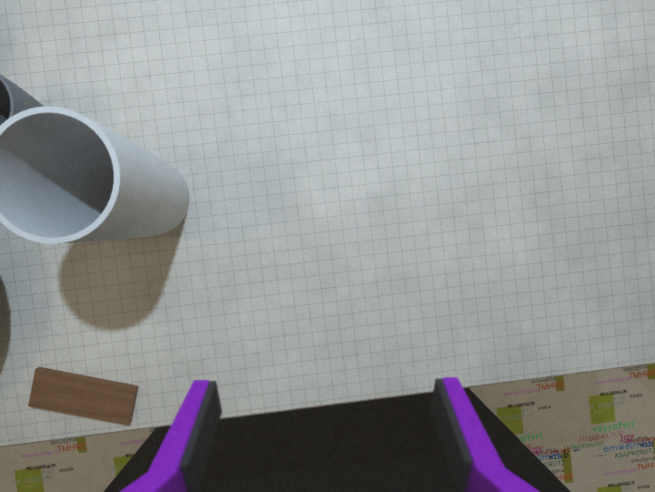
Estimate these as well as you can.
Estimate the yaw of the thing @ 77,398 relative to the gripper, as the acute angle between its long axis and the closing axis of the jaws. 12 deg
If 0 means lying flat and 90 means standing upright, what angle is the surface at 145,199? 89 deg
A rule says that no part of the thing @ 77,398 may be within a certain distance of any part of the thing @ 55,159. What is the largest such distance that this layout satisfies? 11.1 centimetres
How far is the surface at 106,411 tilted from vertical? 90 deg
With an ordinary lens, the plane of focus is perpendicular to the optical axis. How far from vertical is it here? 87 deg
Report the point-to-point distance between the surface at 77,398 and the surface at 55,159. 17.5 centimetres
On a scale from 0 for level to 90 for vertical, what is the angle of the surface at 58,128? 89 deg
